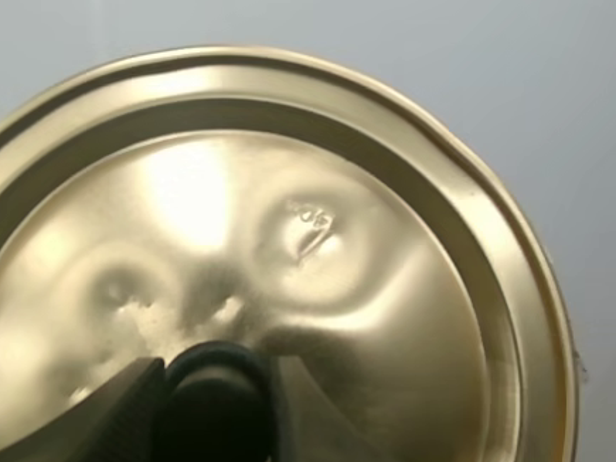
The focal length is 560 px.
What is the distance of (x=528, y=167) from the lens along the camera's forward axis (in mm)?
427

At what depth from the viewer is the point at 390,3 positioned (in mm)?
403

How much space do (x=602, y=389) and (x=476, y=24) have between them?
1.064 ft

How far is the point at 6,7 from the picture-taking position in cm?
38.5

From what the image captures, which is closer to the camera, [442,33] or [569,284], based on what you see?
[442,33]

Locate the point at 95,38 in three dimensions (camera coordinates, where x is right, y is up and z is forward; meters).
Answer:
(-0.154, 0.140, 0.393)

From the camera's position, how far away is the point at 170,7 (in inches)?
15.47

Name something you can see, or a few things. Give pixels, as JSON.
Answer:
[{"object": "matt black knob", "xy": [213, 435]}, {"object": "lid", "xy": [381, 260]}]

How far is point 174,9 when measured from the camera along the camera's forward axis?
393 mm

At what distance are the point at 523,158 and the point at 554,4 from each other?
0.112 m

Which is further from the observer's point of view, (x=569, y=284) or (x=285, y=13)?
(x=569, y=284)

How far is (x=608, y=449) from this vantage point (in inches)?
19.99

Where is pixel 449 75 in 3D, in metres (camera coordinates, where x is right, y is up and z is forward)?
(0.103, 0.114, 0.413)

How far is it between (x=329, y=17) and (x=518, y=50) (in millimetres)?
141

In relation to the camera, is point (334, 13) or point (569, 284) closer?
point (334, 13)

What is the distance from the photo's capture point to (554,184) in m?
0.429

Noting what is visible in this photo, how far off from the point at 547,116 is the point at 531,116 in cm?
1.2

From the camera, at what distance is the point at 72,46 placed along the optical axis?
392 millimetres
